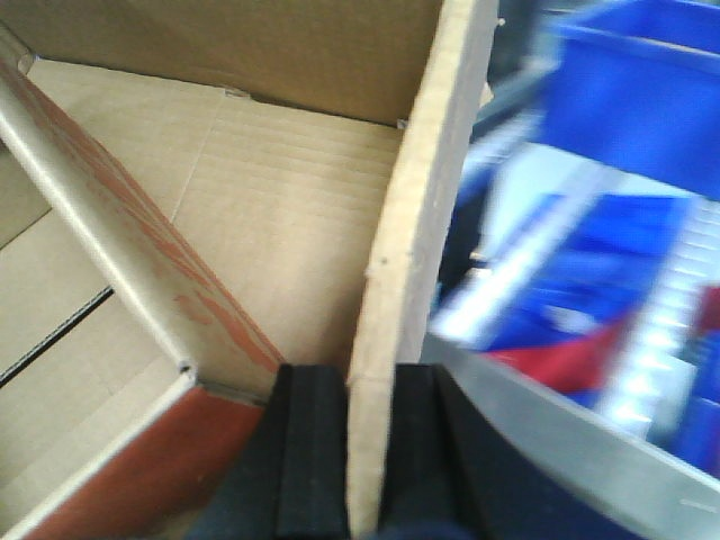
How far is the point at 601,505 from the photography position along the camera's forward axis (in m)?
0.347

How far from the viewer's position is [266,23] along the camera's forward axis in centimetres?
26.9

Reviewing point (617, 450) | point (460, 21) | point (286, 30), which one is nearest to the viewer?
point (460, 21)

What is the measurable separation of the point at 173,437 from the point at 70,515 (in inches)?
0.98

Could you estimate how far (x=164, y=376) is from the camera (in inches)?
11.30

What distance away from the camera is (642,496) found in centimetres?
33.5

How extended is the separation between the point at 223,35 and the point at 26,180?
15.5 cm

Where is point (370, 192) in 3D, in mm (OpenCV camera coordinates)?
(6, -32, 301)

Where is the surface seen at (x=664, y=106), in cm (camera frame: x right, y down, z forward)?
(36.3, -17.3, 67.1)

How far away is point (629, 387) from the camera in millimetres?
443

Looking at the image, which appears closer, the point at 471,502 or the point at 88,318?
the point at 471,502

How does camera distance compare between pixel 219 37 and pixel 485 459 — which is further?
pixel 219 37

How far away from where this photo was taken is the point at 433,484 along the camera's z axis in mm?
80

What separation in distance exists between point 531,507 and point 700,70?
70.2 centimetres

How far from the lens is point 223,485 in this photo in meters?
0.074

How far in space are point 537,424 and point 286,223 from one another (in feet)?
0.693

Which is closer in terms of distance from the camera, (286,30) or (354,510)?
(354,510)

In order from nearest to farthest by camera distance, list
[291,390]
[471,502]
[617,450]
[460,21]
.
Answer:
[471,502], [291,390], [460,21], [617,450]

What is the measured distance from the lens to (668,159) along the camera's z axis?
0.712m

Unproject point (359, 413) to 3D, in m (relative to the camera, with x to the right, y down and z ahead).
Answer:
(0.000, 0.026, 0.088)

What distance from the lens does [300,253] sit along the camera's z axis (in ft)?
0.947

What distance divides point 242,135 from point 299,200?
6.0 centimetres

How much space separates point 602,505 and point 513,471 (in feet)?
1.069
